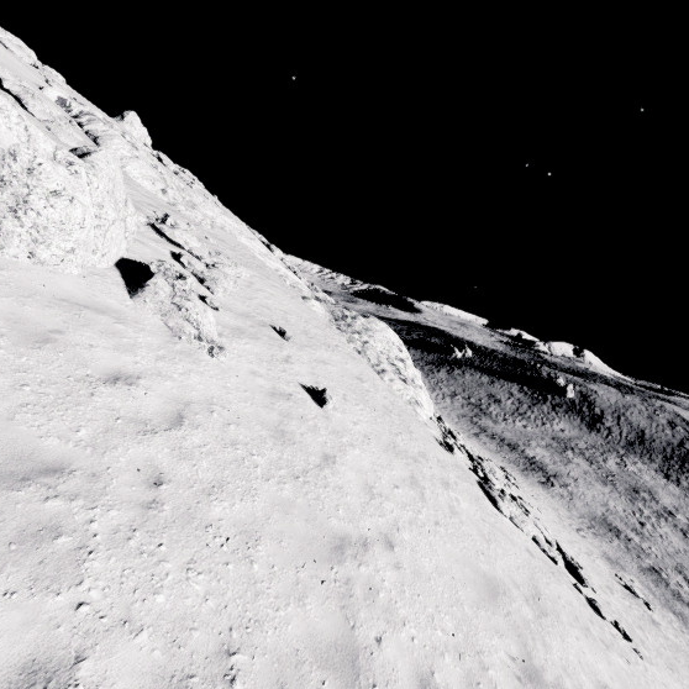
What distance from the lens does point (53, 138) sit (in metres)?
14.8

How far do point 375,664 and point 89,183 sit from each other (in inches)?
388

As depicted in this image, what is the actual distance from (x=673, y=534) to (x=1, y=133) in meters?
57.0

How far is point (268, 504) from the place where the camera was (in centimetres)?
608

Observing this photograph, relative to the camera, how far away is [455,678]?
542 centimetres

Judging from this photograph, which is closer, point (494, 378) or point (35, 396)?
point (35, 396)

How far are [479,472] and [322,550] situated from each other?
1278 centimetres

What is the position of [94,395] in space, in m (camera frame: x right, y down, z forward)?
(-3.57, 0.73, 5.79)

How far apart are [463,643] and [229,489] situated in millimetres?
4333

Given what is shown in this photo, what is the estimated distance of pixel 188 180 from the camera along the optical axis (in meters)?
30.5

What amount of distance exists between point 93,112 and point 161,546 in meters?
23.8

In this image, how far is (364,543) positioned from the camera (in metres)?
6.76

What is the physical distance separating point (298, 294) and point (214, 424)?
51.4ft

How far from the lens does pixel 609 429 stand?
67.9 meters

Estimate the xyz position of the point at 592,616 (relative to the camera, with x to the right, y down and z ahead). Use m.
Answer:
(7.57, 8.31, 12.01)

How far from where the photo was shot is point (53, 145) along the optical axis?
312 inches

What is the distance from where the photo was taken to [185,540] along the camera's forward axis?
471 centimetres

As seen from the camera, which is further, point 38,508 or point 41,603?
point 38,508

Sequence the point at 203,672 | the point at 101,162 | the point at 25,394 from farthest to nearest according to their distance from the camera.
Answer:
1. the point at 101,162
2. the point at 25,394
3. the point at 203,672

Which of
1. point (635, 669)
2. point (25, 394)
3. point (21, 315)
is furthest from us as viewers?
point (635, 669)

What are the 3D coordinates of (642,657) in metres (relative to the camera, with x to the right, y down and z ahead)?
(9.48, 9.93, 12.46)

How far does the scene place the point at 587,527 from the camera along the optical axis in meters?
33.6

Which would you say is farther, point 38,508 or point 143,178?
point 143,178
